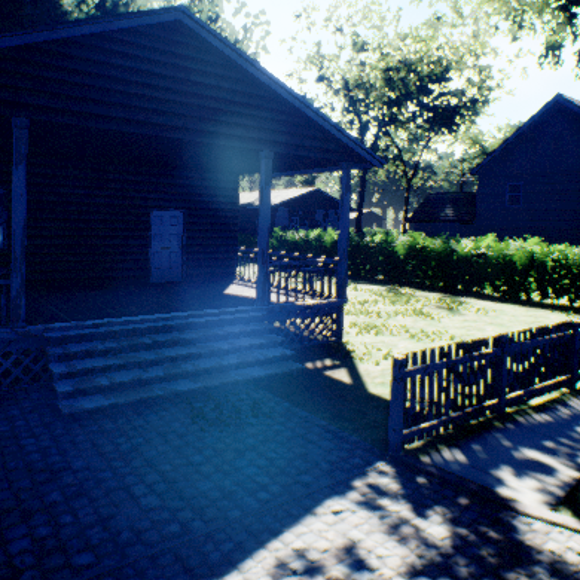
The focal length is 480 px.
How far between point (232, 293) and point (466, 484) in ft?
26.3

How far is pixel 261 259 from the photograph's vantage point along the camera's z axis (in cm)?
1046

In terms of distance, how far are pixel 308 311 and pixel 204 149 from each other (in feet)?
14.8

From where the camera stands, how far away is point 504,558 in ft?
15.4

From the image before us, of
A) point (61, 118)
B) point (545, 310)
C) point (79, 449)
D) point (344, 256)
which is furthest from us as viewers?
point (545, 310)

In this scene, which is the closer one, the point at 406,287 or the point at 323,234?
the point at 406,287

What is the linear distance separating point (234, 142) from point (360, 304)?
32.4 feet

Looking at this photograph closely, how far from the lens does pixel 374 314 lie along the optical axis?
16.1 meters

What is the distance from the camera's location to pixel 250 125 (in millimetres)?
9741

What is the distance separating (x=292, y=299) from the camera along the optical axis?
12249mm

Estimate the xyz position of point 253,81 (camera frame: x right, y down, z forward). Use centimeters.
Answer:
(-78, -440, 950)

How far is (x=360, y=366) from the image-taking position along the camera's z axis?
10.3 meters

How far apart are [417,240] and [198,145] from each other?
17.1m

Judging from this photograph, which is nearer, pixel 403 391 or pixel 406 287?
pixel 403 391

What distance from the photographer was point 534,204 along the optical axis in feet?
106

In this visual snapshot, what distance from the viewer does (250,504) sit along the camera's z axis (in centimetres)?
519

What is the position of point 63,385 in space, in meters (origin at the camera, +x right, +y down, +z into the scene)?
(-3.44, 1.42, 7.02)

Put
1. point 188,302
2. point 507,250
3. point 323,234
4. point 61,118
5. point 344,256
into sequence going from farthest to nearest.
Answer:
1. point 323,234
2. point 507,250
3. point 344,256
4. point 188,302
5. point 61,118

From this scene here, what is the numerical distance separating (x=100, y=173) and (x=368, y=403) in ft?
30.7

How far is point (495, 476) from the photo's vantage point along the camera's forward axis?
6040 millimetres

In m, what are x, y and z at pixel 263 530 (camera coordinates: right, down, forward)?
(-0.28, 2.24, 4.80)

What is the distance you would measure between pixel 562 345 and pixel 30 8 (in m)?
43.4
